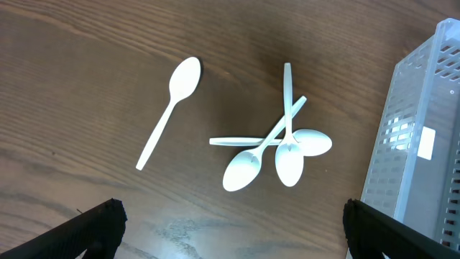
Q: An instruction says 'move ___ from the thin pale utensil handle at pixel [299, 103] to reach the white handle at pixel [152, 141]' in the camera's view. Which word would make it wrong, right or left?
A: Right.
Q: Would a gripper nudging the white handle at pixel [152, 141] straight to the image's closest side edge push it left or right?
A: Left.
